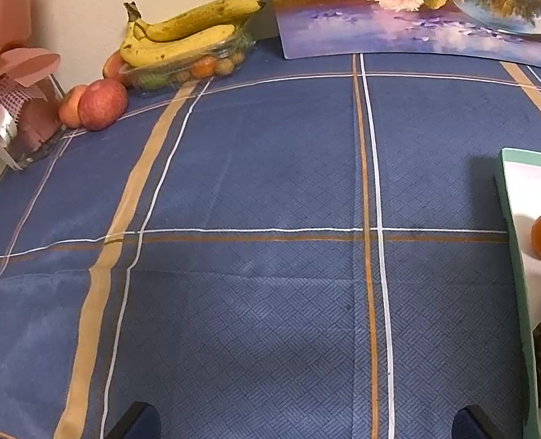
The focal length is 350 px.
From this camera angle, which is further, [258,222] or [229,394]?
[258,222]

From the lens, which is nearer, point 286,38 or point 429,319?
point 429,319

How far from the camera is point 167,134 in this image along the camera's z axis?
394mm

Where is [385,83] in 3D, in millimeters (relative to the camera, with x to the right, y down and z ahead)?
(122, -158, 361)

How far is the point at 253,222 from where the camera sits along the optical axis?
278mm

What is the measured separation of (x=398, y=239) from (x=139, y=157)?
0.956 feet

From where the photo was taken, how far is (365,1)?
37.6cm

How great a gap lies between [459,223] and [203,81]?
38.2 cm

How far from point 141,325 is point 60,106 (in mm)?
436

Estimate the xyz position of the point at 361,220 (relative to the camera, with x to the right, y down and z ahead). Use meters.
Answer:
(0.067, 0.000, 0.256)

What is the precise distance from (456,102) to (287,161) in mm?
192

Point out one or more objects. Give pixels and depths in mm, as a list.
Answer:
- apple (102,103): 438 mm
- table (241,299): 238 mm

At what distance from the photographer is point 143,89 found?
486 mm

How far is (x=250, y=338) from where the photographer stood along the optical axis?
0.218 meters

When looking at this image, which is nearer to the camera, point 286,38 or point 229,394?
point 229,394

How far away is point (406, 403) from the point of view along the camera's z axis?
0.169 meters

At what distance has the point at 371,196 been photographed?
26.8 centimetres

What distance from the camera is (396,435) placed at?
15.9 cm
